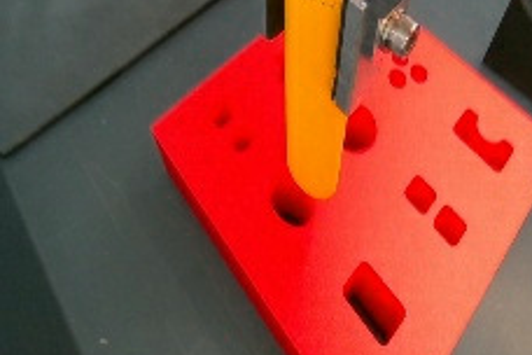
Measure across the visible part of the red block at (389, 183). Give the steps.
Actual size: about 23.2 cm
Endpoints: (252, 295), (501, 94)
Size in the image = sqrt((501 - 252)^2 + (295 - 94)^2) = 320 px
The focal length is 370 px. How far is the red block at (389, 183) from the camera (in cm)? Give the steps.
Distance from the camera = focal length * actual size / size in the image = 370 * 23.2 / 320 = 26.8 cm
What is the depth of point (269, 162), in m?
0.269
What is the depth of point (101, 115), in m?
0.345
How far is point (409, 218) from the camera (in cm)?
25.0
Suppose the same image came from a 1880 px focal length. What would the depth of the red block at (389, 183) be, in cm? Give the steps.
Distance from the camera = focal length * actual size / size in the image = 1880 * 23.2 / 320 = 136.3 cm
